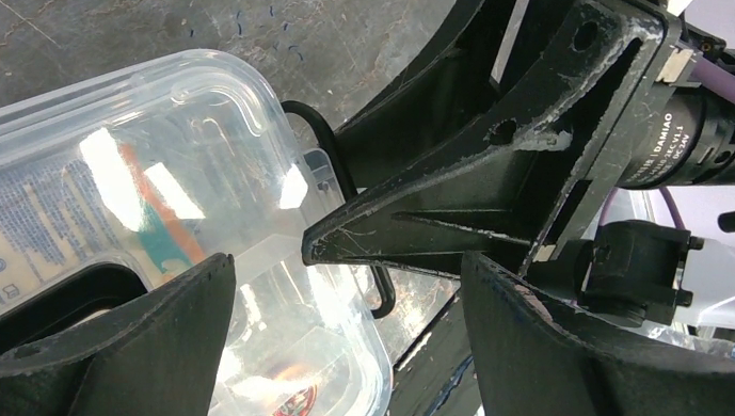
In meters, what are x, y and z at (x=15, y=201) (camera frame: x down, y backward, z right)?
(-0.003, -0.213, -0.169)

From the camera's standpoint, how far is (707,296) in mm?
359

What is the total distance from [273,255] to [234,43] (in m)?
0.18

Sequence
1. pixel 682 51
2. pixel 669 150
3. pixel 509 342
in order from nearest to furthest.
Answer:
1. pixel 509 342
2. pixel 682 51
3. pixel 669 150

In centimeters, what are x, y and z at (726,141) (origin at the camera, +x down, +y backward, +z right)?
(-2.4, -17.0, 13.0)

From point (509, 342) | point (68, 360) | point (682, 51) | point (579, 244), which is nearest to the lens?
point (68, 360)

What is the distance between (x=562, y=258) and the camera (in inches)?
17.42

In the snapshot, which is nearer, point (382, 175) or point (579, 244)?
point (382, 175)

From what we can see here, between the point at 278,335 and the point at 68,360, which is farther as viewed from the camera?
the point at 278,335

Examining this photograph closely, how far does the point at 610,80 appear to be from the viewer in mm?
127

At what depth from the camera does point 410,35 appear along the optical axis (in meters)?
0.38

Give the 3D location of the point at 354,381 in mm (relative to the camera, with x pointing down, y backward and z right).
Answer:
(74, -196, -6)

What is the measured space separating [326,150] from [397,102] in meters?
0.03

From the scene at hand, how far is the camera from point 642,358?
68 millimetres

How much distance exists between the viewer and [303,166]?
165 mm

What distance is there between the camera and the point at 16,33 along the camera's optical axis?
21.5 cm

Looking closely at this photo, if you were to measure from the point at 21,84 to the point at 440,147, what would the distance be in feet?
0.69

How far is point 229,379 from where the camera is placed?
0.16m

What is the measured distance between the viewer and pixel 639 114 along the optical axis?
0.447 ft

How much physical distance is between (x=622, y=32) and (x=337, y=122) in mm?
240

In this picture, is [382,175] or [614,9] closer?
[614,9]

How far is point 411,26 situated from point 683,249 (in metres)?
0.28

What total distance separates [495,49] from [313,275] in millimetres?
111
